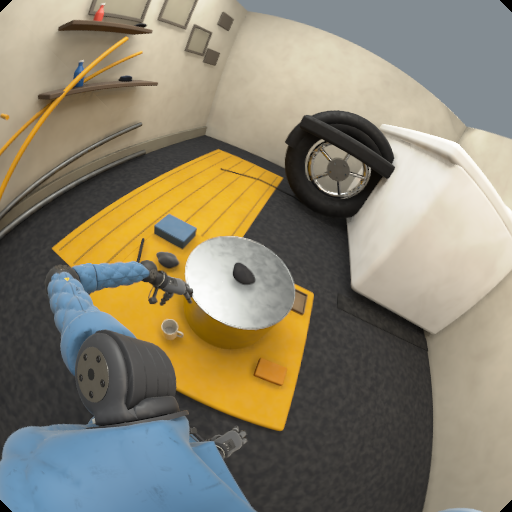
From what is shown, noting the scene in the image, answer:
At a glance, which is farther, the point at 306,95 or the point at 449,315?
the point at 306,95

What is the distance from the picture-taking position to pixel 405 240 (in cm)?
123.3

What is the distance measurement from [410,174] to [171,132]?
302.2 cm

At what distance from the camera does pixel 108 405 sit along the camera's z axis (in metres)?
0.13

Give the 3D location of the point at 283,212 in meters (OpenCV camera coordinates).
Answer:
(0.310, -0.491, 2.357)

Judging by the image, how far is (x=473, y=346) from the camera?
1.07 meters

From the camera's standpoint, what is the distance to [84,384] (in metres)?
0.14

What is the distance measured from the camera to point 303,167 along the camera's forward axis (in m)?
2.21

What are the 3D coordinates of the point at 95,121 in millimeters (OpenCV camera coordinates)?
(-1513, -1268, 1315)

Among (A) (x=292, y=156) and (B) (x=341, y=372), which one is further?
(A) (x=292, y=156)

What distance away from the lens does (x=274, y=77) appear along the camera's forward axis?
252.8cm

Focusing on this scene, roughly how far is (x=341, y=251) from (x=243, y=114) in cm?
275.4

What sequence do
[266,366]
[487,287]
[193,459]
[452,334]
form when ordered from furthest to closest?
[452,334], [487,287], [266,366], [193,459]

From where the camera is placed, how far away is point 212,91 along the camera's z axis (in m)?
2.81

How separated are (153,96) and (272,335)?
275.1 cm

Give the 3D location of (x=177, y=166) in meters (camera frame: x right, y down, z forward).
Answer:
(-0.953, -1.087, 2.311)

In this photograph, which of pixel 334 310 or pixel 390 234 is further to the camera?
pixel 334 310

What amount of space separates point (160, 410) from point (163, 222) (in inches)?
56.70

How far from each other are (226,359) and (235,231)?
1092 millimetres

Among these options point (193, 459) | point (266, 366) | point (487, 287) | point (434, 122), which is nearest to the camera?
point (193, 459)

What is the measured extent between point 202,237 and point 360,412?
1706 millimetres

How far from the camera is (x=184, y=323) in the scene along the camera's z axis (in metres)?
1.08

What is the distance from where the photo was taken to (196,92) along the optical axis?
2.47 metres
